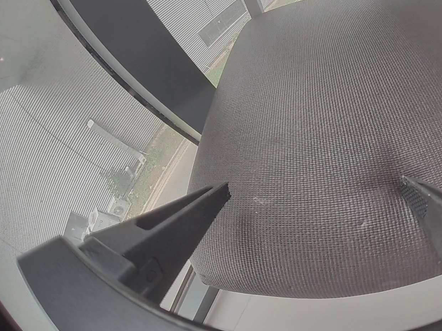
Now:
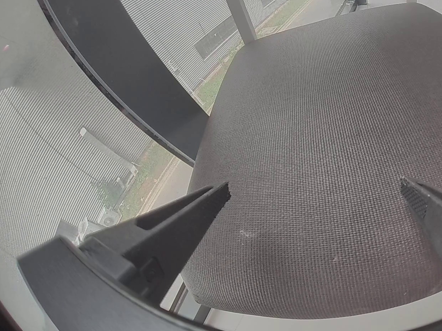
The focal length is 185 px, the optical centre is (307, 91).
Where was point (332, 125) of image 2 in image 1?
[353, 86]
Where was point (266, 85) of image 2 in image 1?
[278, 53]
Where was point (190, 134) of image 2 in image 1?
[200, 105]
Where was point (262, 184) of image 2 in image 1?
[279, 150]
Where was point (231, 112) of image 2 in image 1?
[242, 81]
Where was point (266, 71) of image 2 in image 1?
[278, 40]
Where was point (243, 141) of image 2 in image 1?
[256, 108]
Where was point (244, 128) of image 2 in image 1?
[257, 95]
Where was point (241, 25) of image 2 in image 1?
out of view
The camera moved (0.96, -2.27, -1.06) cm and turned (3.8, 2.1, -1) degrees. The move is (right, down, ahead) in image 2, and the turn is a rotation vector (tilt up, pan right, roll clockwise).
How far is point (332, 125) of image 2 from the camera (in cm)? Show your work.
In image 1: (353, 86)
Lens distortion: small
With the camera's turn undone = (353, 86) rotated by (-3.8, -2.1, 1) degrees = (346, 99)
Disparity in y = 99 - 125 = -26 px
Pixels from centre = 99 - 91 = 8 px
Depth = (focal length × move down - pixels from centre × move ahead) / disparity = (185 × (-2.27) - 8 × (-1.06)) / (-26) = (-419.95 - (-8.48)) / (-26) = -411.47 / (-26) = 15.8 cm
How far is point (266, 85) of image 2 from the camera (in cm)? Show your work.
In image 1: (278, 53)
Lens distortion: small
With the camera's turn undone = (278, 53) rotated by (-3.8, -2.1, 1) degrees = (272, 65)
Disparity in y = 65 - 85 = -20 px
Pixels from centre = 65 - 91 = -26 px
Depth = (focal length × move down - pixels from centre × move ahead) / disparity = (185 × (-2.27) - (-26) × (-1.06)) / (-20) = (-419.95 - 27.56) / (-20) = -447.51 / (-20) = 22.4 cm
